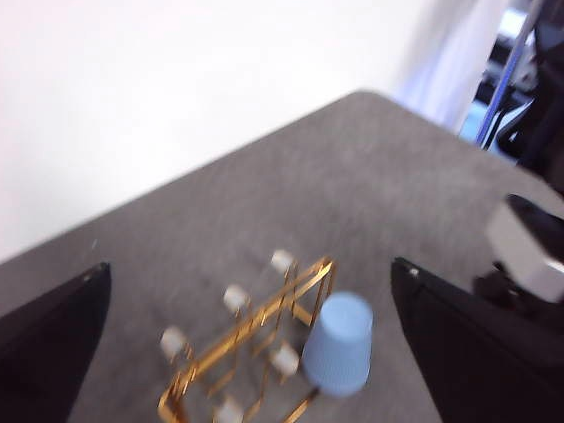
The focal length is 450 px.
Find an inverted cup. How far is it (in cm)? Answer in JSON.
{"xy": [338, 345], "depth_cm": 49.4}
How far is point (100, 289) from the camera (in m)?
0.121
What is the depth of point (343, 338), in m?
0.491
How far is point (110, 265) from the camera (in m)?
0.739
